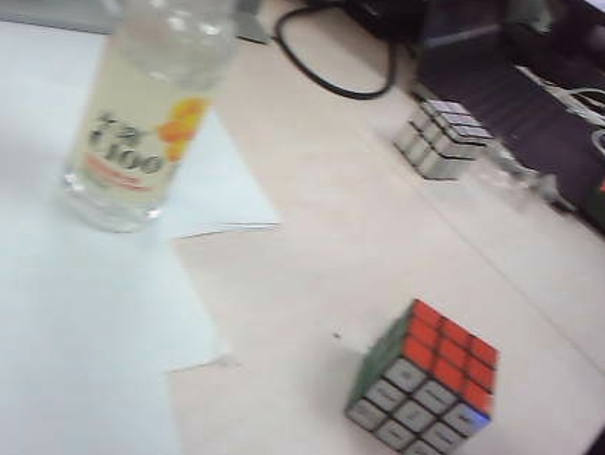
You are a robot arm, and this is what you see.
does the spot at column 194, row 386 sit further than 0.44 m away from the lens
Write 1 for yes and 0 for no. 0
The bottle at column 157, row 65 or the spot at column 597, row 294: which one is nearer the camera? The bottle at column 157, row 65
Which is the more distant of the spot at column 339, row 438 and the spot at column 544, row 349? The spot at column 544, row 349
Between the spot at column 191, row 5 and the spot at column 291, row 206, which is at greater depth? The spot at column 291, row 206
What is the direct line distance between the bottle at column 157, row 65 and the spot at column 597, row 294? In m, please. 0.509 m
